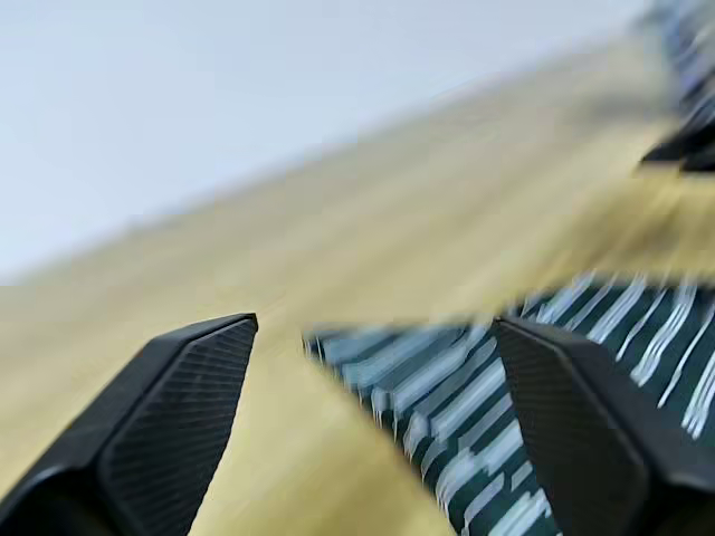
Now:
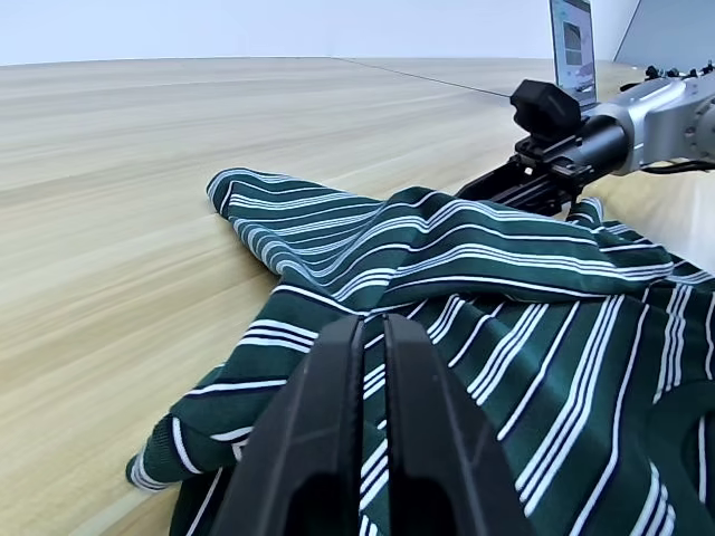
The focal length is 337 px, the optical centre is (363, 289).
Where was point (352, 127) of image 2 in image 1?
[447, 222]
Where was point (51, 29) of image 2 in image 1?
[190, 191]
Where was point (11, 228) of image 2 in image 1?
[243, 411]
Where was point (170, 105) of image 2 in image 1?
[295, 241]
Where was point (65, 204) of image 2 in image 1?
[268, 378]
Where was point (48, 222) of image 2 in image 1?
[265, 400]
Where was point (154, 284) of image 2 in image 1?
[358, 454]
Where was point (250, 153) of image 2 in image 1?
[374, 282]
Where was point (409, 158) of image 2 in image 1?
[513, 248]
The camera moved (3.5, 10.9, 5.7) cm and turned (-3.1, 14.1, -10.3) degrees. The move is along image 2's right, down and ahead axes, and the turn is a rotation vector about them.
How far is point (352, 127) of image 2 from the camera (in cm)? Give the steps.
Match in image 1: (447, 222)
Lens distortion: small
Without the rotation = (447, 222) rotated by (3.1, -14.1, 10.3) degrees = (375, 214)
Parallax in y = 214 - 127 = 87 px
Pixels from centre = 214 - 289 = -75 px
Depth = (focal length · move down - pixels from centre · move ahead) / parallax = (337 · 10.9 - (-75) · 5.7) / 87 = (3673.3 - (-427.5)) / 87 = 4100.8 / 87 = 47.1 cm
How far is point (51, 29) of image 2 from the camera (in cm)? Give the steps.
Match in image 1: (190, 191)
Lens distortion: too large to triangulate
Estimated depth ≈ 53.1 cm
